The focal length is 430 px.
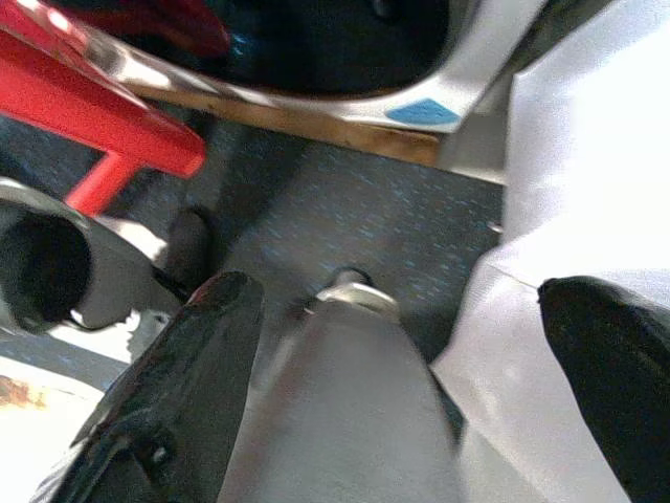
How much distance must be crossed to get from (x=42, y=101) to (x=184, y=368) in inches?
16.69

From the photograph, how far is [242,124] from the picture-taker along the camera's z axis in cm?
61.9

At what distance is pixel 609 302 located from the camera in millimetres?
76

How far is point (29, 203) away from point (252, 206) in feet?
1.142

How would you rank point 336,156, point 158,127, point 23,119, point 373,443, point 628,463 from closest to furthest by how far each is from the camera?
point 628,463
point 373,443
point 23,119
point 158,127
point 336,156

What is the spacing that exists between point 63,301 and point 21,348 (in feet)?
1.638

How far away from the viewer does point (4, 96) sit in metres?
0.353

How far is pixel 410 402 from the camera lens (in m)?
0.137

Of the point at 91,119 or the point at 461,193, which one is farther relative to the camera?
the point at 461,193

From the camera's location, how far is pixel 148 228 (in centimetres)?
62.9

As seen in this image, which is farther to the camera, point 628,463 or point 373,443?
point 373,443

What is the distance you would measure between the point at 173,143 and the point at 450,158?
0.438 metres

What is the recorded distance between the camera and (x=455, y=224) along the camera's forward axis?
1.915ft

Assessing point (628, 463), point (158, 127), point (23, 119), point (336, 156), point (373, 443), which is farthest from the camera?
point (336, 156)

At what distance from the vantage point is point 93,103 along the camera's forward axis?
422 millimetres

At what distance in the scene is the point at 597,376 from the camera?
3.17 inches

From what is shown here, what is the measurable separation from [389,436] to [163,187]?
1.953ft

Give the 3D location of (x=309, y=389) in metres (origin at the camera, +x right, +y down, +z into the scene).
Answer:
(-0.008, 0.044, 0.130)

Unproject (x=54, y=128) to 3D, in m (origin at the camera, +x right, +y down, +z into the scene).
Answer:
(-0.270, -0.114, 0.405)

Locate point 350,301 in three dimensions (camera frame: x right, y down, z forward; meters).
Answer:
(0.009, 0.033, 0.254)

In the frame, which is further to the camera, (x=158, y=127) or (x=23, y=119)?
(x=158, y=127)

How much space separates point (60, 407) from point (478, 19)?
762mm

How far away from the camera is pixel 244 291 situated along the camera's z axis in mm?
88
